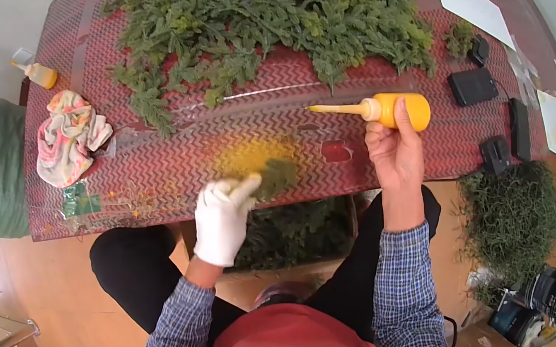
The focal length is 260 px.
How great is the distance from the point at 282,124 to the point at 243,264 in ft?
1.23

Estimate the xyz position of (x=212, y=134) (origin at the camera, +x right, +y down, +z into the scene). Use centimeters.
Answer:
(-11.7, -7.2, 44.7)

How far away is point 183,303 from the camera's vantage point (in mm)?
314

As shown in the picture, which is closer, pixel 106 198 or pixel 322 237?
pixel 106 198

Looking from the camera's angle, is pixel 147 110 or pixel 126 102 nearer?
pixel 147 110

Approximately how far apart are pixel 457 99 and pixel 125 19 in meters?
0.82

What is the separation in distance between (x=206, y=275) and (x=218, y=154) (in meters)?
0.21

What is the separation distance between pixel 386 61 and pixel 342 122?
0.18 metres

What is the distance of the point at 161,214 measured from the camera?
1.444 feet

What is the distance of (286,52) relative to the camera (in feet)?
1.51

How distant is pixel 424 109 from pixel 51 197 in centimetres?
80.6

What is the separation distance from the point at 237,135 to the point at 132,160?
0.718ft

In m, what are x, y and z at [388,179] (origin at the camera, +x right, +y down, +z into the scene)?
(0.144, 0.005, 0.311)

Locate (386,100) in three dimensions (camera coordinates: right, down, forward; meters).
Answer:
(0.144, -0.099, 0.306)

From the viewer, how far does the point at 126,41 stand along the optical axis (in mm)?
445

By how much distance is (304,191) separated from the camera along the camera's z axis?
1.447 feet

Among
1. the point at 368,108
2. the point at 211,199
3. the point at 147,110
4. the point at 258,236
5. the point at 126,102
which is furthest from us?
the point at 258,236

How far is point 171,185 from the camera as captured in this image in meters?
0.44

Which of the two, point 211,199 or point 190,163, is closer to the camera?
point 211,199

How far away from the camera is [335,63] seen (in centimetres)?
41.8

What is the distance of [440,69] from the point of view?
0.46 metres

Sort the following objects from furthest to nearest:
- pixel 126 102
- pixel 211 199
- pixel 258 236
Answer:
pixel 258 236, pixel 126 102, pixel 211 199

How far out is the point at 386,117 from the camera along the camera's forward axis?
0.31 meters
